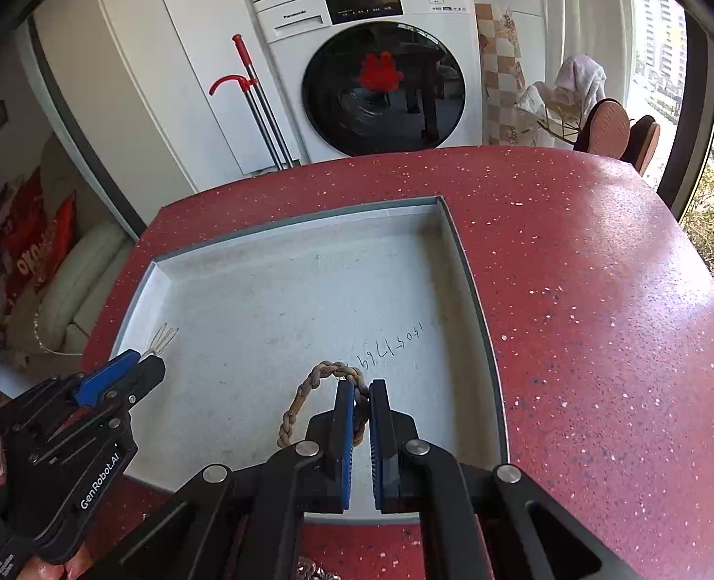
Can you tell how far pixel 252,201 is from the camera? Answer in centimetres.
roughly 34.9 cm
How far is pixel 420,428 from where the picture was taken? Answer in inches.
roughly 5.9 in
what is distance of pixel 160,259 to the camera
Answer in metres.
roughly 0.264 m
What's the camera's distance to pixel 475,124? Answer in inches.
roughly 33.1 in
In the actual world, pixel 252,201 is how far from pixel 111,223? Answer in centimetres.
roughly 82.7 cm
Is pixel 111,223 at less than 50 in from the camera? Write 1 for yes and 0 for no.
1
